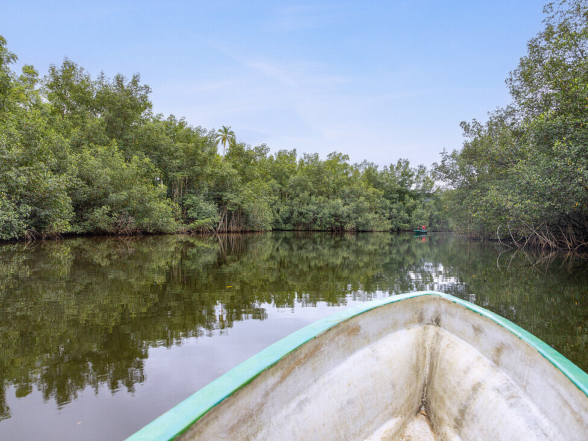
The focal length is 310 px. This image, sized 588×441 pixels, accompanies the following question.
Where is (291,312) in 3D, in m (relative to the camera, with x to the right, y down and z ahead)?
(-0.03, 1.26, 4.28)

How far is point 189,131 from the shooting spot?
83.1ft

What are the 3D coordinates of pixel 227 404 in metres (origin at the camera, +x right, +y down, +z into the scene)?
(-0.23, 0.64, 1.09)

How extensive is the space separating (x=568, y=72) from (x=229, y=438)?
1352 centimetres

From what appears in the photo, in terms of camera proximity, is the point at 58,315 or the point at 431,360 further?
the point at 58,315

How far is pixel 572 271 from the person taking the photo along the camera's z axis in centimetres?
778

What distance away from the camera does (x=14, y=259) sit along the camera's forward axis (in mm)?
7888

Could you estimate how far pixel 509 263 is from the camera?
962cm

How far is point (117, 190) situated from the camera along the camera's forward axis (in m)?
16.9

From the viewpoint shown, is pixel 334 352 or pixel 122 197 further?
pixel 122 197

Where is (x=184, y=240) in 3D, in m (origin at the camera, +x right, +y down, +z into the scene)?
(-6.06, 1.13, 17.28)

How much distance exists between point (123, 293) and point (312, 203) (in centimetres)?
3195

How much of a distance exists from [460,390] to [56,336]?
11.8 feet

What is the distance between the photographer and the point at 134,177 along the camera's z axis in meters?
17.8

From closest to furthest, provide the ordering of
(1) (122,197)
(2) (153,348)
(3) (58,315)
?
(2) (153,348) < (3) (58,315) < (1) (122,197)

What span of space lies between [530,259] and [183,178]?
22.0m

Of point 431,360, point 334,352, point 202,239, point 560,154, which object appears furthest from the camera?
point 202,239

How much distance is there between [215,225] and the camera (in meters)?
26.6

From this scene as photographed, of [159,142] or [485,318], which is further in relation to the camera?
[159,142]

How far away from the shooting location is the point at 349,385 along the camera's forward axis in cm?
165

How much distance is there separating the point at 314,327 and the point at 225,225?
88.5 feet

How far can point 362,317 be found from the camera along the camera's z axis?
5.78 ft

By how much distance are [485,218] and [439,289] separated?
1124 cm
